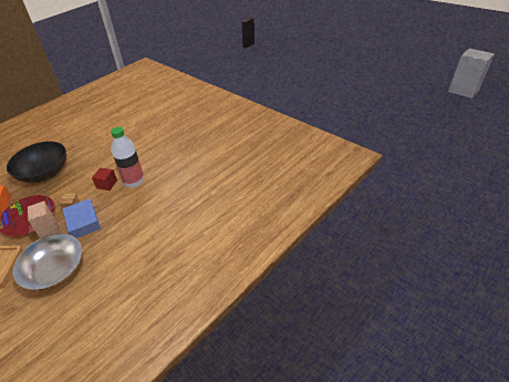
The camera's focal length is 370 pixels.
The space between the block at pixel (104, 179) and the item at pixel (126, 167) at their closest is 1.6 cm.
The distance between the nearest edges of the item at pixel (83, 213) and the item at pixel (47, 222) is 2.2 cm.
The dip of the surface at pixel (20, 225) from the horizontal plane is 0°.
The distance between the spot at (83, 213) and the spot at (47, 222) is 8.8 cm.
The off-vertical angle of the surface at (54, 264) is 90°.
